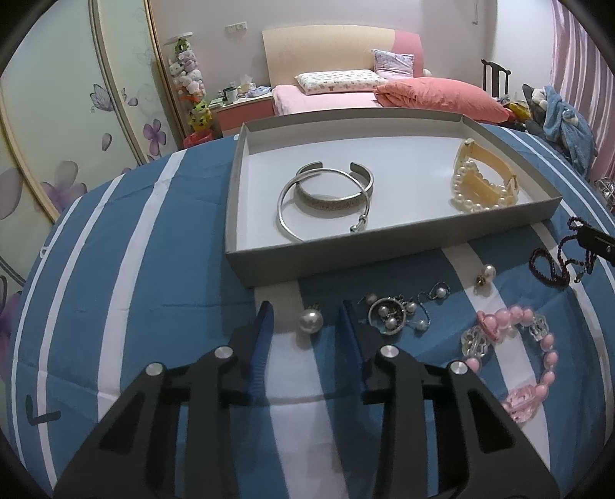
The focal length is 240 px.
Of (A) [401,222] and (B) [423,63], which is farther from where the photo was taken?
(B) [423,63]

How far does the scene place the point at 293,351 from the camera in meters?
0.116

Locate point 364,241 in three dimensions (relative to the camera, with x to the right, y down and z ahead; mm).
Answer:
(31, -5, 123)

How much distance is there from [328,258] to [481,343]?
4.06 inches

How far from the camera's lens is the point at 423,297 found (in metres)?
0.128

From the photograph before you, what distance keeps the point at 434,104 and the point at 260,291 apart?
3.873 feet

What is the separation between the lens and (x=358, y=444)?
3.21 inches

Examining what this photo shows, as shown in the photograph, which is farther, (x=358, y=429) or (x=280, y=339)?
(x=280, y=339)

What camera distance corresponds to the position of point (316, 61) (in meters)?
1.496

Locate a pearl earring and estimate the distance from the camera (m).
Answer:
(310, 321), 0.118 m

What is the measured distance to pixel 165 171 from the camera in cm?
26.8

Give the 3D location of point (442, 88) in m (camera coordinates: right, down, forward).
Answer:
(0.701, -0.837, 0.848)

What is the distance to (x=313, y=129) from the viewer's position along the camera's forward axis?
25.9 centimetres

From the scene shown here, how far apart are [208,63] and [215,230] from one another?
2.074 m

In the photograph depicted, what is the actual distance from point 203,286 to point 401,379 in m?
0.132

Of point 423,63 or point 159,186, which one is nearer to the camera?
point 159,186

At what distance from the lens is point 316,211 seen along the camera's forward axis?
180 mm

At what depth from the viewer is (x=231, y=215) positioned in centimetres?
14.0
